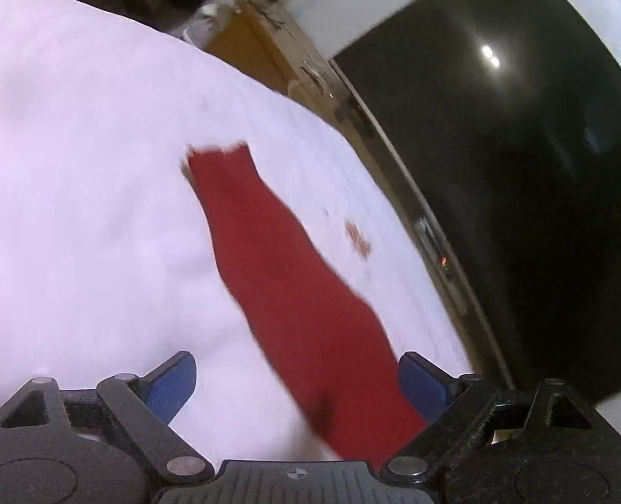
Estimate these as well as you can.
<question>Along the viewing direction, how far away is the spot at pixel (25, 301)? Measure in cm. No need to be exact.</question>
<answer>About 8 cm.</answer>
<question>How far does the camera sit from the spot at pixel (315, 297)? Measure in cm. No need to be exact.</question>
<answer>About 21 cm.</answer>
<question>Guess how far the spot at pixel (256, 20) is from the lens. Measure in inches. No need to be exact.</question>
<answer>About 35 in.</answer>
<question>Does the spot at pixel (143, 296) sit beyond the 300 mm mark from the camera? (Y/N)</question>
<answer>N.</answer>
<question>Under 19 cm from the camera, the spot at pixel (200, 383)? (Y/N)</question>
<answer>Y.</answer>
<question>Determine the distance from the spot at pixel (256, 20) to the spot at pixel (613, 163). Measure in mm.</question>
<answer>About 993 mm.</answer>
